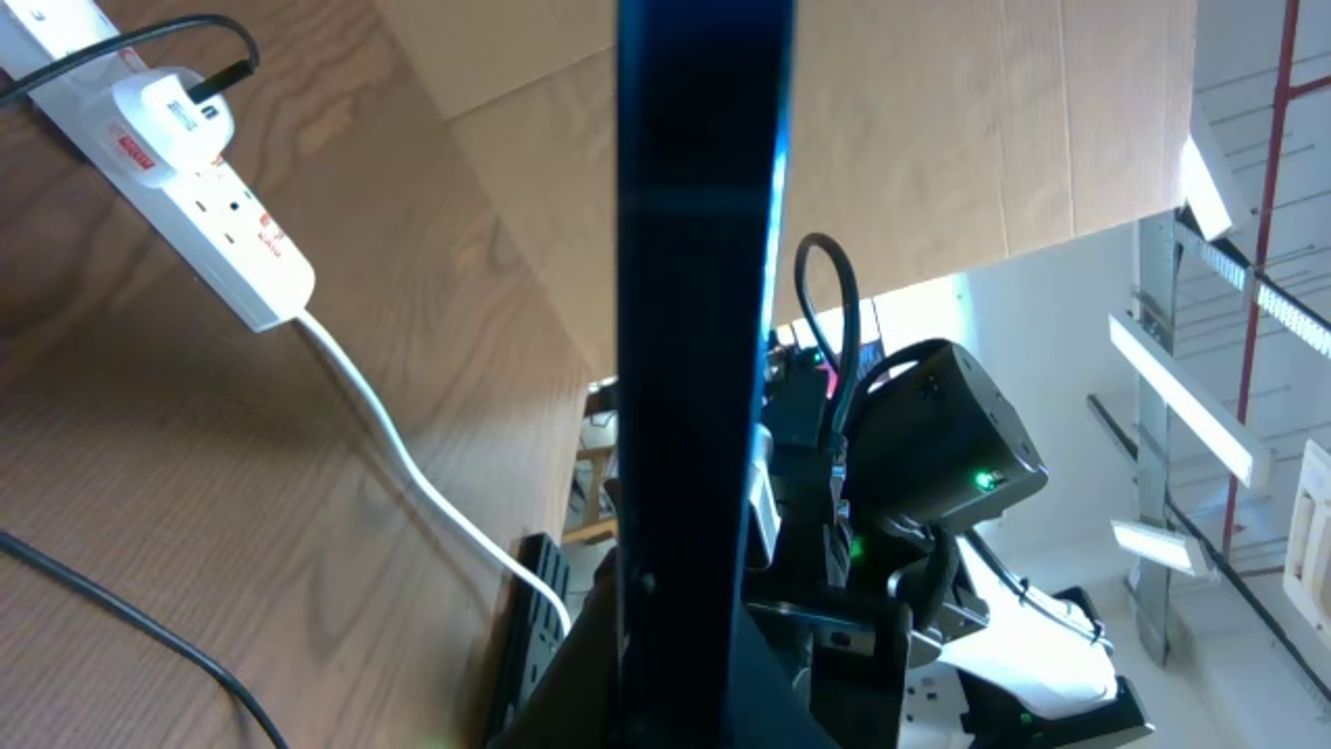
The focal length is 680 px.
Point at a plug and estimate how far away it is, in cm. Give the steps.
Pixel: (163, 134)
Edges: (106, 151), (219, 94)
Size in pixels = √((219 - 106)² + (151 - 94)²) = 127 px
Physical size ≈ 6.4 cm
Depth = focal length · physical size / size in pixels = 680 · 6.4 / 127 = 34.3 cm
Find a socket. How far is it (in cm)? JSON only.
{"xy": [204, 211], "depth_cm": 39.1}
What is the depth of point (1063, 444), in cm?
435.2
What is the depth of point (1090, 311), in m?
3.836
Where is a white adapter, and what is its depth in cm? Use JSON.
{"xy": [117, 105], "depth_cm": 33.5}
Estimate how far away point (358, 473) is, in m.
0.485
